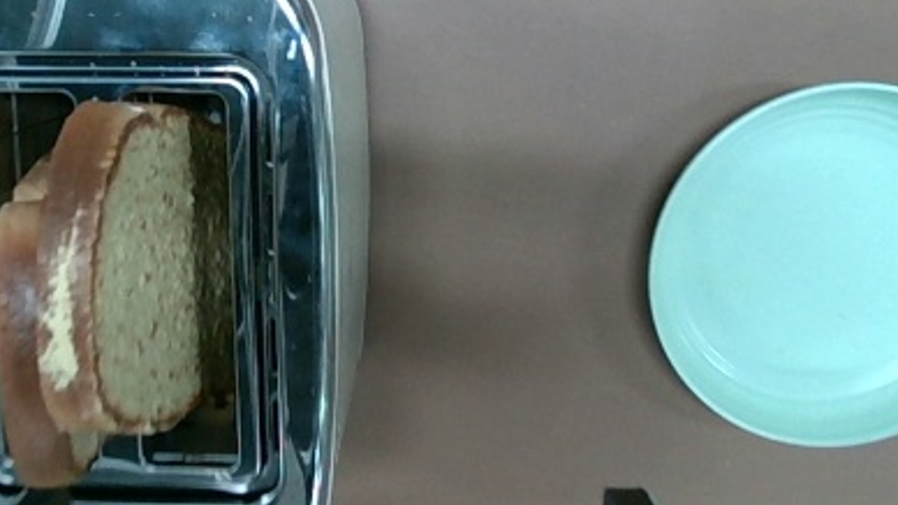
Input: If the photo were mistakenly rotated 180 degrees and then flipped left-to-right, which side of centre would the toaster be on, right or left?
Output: left
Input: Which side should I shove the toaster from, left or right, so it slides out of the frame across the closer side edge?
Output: right
